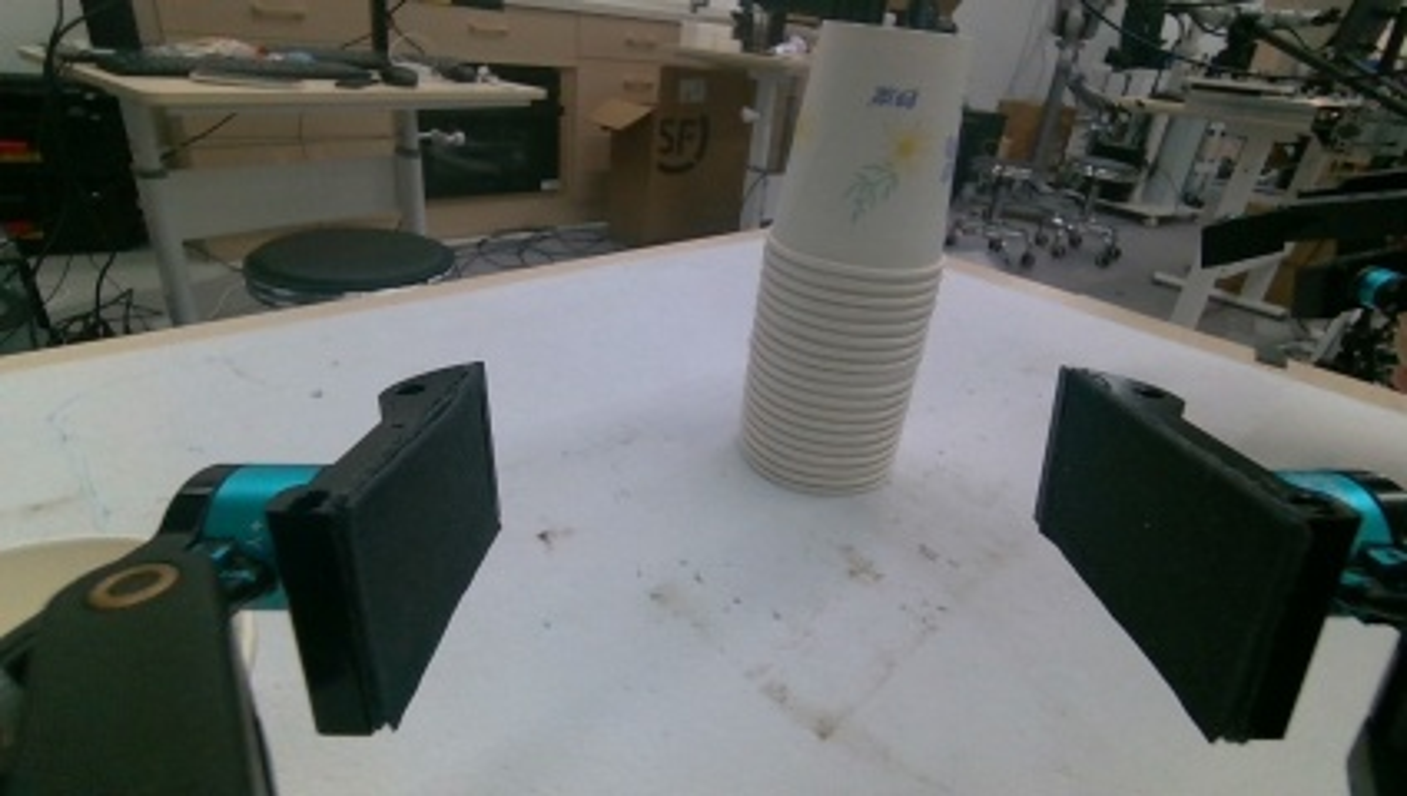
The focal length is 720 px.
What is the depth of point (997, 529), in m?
0.296
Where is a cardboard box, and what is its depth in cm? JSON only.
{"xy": [675, 137], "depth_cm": 258.5}
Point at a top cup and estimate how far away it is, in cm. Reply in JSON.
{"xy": [861, 207], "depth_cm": 25.2}
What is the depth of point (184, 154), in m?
1.743
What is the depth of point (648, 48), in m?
2.887
